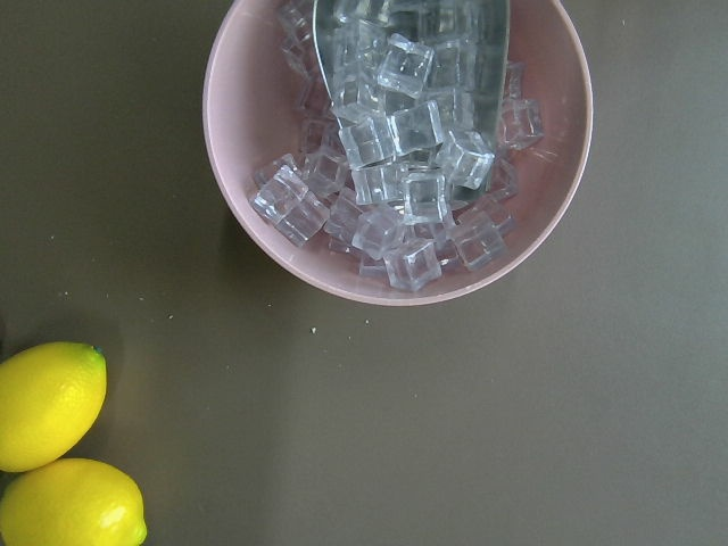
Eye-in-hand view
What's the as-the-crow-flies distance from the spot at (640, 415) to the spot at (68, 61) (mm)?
464mm
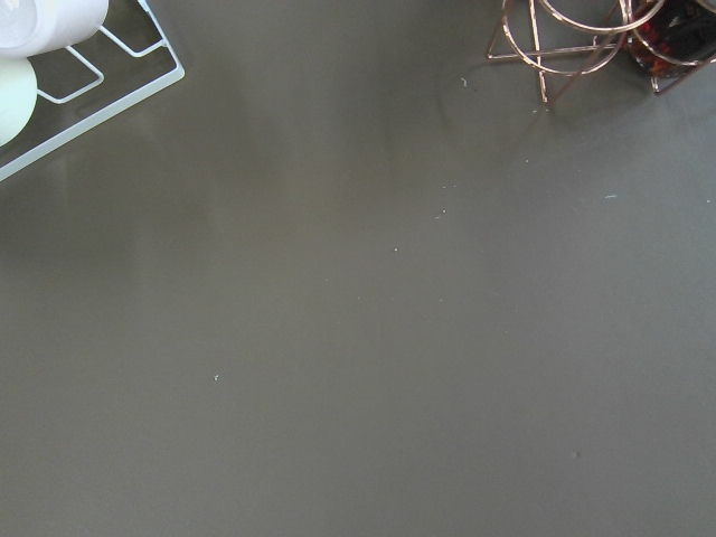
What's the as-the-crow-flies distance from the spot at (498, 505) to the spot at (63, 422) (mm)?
347mm
